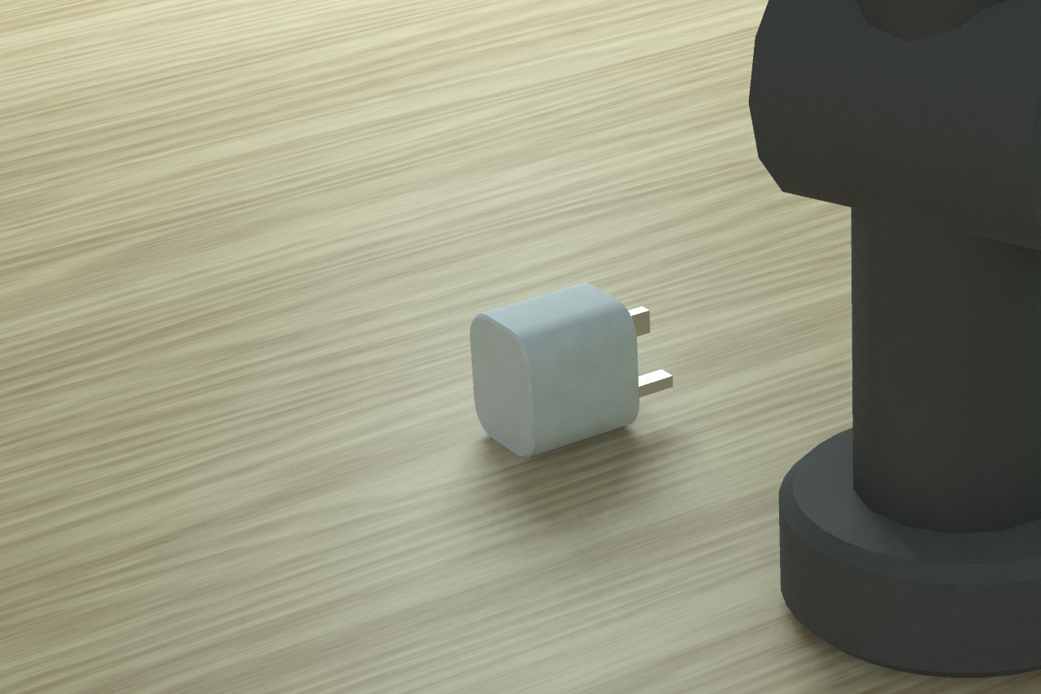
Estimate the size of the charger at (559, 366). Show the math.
Real span ≈ 5.6 cm
Edges: (474, 395), (636, 342)
Span in the image = √((636 − 474)² + (395 − 342)²) = 170 px
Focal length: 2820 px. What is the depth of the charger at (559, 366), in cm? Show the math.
Depth = focal length × real span / span in the image = 2820 × 5.6 / 170 = 92.9 cm
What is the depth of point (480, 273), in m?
1.036
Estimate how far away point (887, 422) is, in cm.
75.9
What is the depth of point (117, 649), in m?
0.799
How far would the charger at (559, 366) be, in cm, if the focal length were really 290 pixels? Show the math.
Depth = focal length × real span / span in the image = 290 × 5.6 / 170 = 9.6 cm
